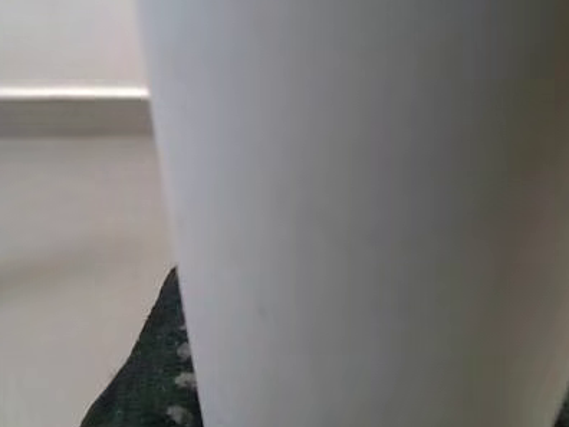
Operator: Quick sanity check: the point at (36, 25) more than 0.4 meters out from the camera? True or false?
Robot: true
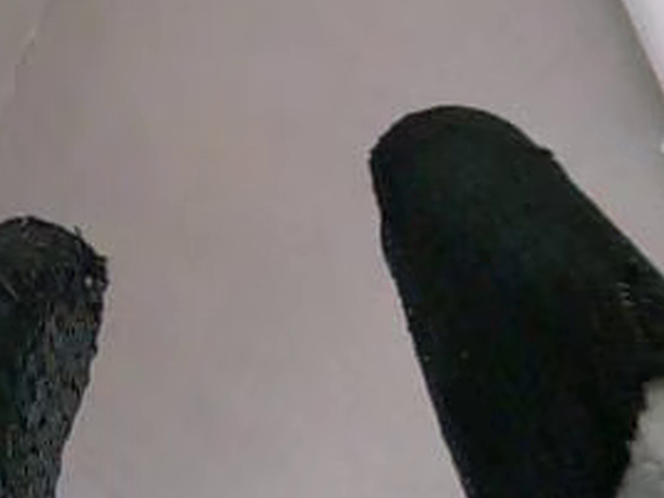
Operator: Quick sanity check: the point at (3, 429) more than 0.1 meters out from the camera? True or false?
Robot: false
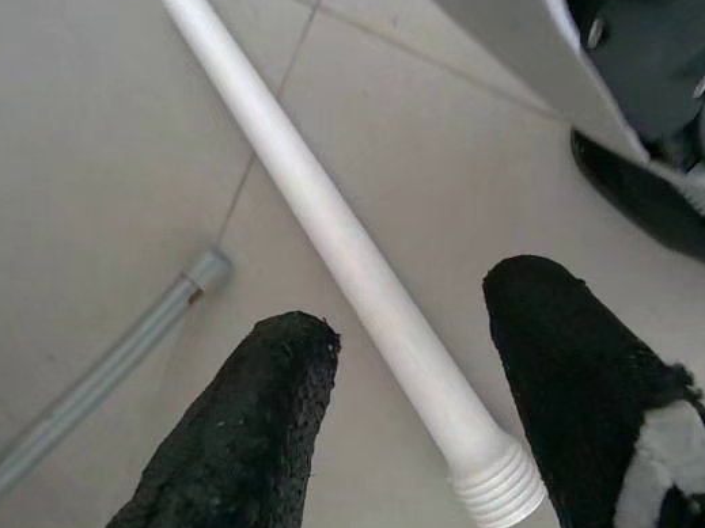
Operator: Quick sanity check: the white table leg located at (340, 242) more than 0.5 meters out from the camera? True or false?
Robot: false
